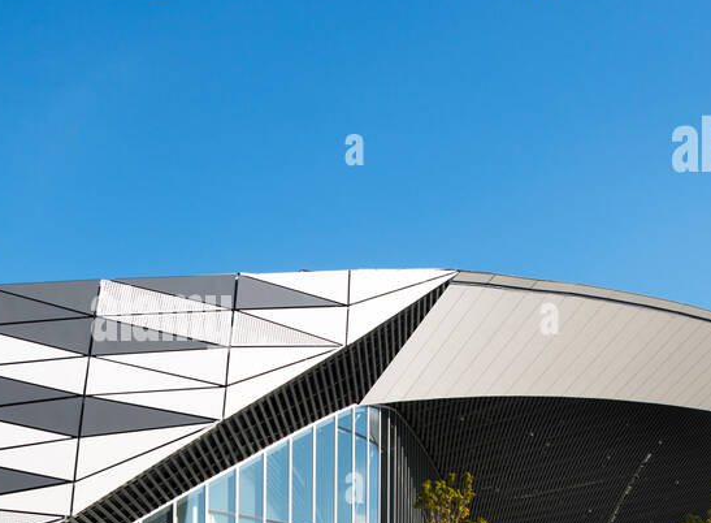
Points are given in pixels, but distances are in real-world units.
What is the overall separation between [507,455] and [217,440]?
14.8 metres

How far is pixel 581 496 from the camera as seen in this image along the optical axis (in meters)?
43.8

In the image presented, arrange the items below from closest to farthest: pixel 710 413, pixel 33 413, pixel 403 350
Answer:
1. pixel 33 413
2. pixel 403 350
3. pixel 710 413

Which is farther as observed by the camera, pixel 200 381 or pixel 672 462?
pixel 672 462

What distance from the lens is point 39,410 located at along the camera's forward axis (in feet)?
86.8

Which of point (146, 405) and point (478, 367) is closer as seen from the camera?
point (146, 405)

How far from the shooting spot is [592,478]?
139 feet

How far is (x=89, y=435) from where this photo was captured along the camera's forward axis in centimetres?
2601

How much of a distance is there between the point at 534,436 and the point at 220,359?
1381 cm

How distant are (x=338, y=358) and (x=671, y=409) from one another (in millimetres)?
12653

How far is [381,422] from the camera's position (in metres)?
34.7

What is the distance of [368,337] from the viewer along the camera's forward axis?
29508 millimetres

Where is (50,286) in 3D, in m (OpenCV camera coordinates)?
(-6.54, 0.51, 28.79)

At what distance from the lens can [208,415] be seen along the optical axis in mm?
26653

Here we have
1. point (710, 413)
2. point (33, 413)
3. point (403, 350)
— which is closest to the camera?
point (33, 413)

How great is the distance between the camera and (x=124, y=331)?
2824 cm

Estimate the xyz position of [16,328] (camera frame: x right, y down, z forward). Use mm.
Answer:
(-7103, 1374, 28015)

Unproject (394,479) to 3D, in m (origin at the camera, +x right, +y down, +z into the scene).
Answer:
(1.03, 5.69, 35.74)

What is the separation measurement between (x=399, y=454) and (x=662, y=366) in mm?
6956

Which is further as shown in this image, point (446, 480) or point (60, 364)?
point (446, 480)

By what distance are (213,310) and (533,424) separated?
12651 millimetres

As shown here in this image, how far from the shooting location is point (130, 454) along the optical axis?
25710 millimetres

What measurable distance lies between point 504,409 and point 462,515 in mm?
4176
